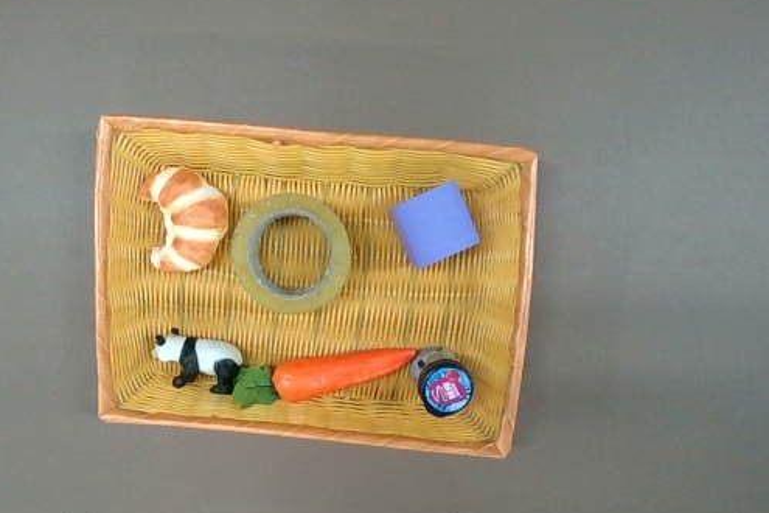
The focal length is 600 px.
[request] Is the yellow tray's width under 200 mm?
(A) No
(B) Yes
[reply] (A)
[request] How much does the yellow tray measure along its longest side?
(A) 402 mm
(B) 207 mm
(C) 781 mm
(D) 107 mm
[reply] (A)
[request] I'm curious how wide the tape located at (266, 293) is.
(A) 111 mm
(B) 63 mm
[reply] (A)
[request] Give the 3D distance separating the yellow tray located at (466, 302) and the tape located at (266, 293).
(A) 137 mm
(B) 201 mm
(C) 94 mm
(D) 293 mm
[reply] (B)
